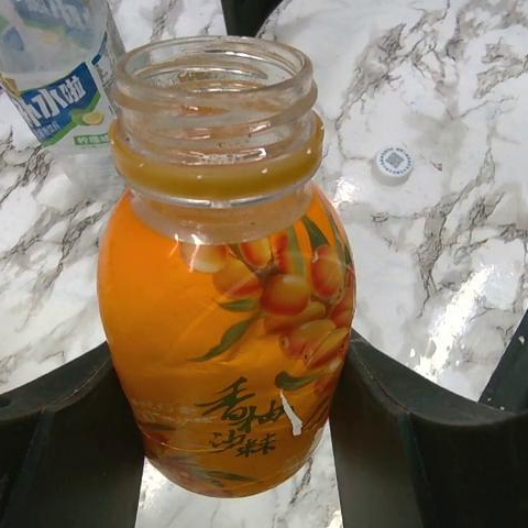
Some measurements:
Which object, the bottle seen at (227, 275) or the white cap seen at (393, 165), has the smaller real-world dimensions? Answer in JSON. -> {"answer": "white cap"}
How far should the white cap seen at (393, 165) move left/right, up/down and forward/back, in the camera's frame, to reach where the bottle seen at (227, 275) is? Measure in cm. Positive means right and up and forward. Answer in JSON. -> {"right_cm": -10.9, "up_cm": -8.1, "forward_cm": -25.7}
